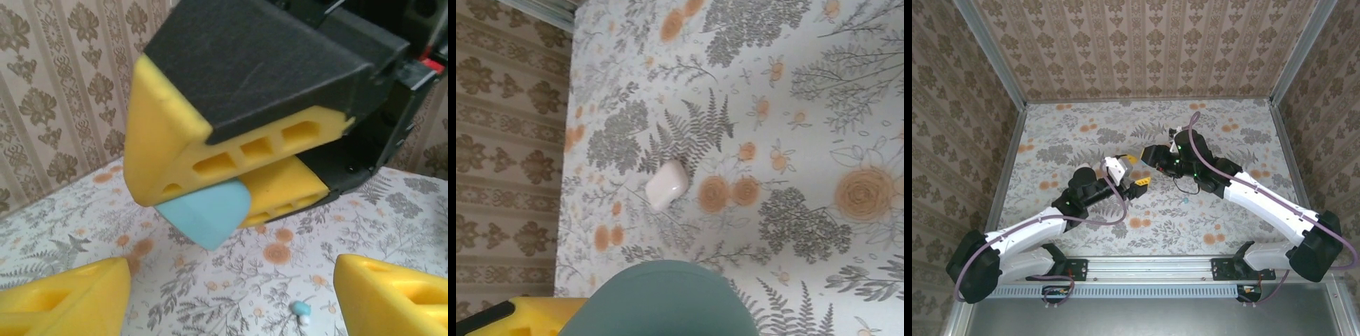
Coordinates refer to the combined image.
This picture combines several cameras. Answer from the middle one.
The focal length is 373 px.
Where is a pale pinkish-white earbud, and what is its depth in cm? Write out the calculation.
Location: (666, 183)
Opposite edges: (647, 200), (685, 169)
Span in pixels = √((685 − 647)² + (200 − 169)²) = 49 px
Physical span ≈ 6.1 cm
Distance = focal length × physical span ÷ span in pixels = 373 × 6.1 ÷ 49 = 46.4 cm
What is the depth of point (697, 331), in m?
0.07
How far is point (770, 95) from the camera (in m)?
0.35
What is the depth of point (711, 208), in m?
0.40
